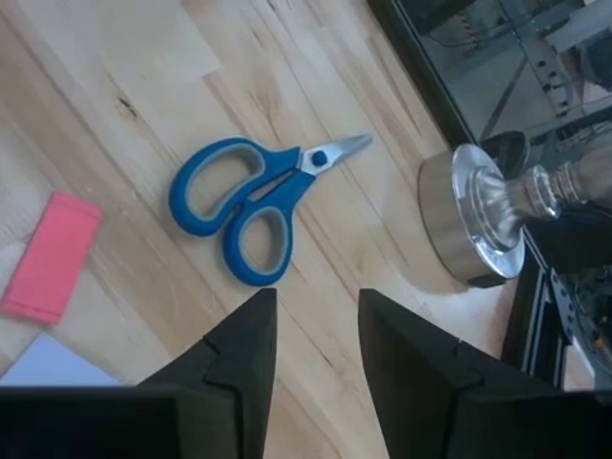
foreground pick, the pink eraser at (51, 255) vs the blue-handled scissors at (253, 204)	The pink eraser.
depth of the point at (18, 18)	17 centimeters.
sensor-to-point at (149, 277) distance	17 centimeters.
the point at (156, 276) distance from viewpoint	18 centimeters.
